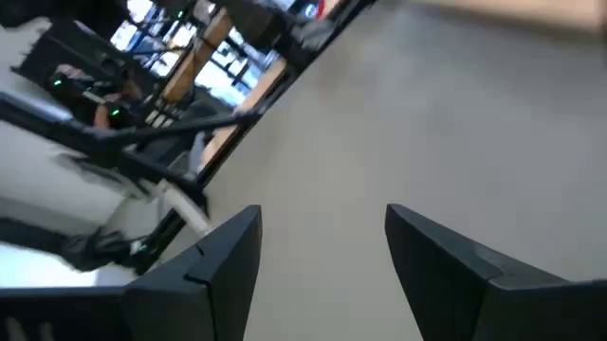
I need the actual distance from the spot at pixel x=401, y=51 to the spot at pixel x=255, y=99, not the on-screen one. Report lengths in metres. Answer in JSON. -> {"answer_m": 0.389}
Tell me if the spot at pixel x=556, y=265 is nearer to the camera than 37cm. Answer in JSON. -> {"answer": true}
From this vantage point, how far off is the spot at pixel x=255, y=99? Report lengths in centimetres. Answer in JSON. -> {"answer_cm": 73.9}
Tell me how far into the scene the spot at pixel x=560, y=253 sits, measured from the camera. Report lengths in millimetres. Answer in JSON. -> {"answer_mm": 227}
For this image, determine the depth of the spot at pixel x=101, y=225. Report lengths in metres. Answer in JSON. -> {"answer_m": 4.215}
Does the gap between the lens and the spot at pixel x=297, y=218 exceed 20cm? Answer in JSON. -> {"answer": true}
